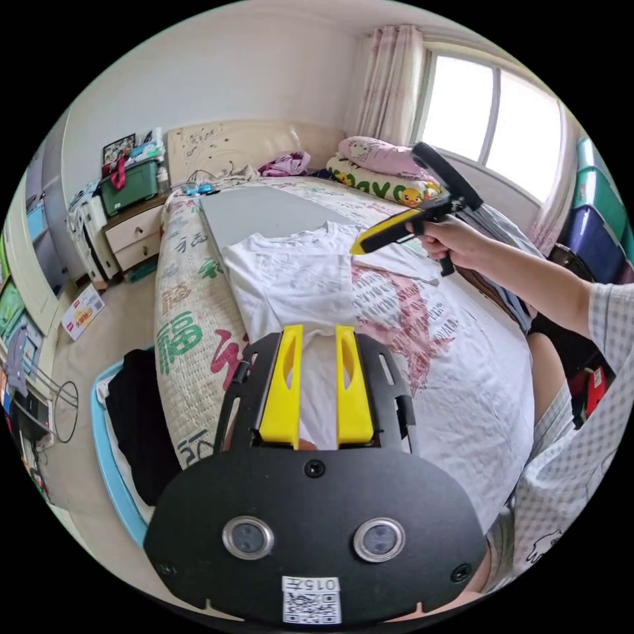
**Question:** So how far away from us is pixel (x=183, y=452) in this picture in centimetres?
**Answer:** 15.0 centimeters

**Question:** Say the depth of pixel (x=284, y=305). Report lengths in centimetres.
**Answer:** 28.6 centimeters

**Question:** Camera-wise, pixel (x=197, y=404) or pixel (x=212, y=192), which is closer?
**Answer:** pixel (x=197, y=404)

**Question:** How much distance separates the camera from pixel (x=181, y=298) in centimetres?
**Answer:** 30.2 centimeters

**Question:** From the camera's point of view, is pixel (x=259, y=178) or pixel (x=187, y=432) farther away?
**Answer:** pixel (x=259, y=178)

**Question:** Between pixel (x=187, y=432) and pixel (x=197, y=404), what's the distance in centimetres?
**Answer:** 3.8 centimeters

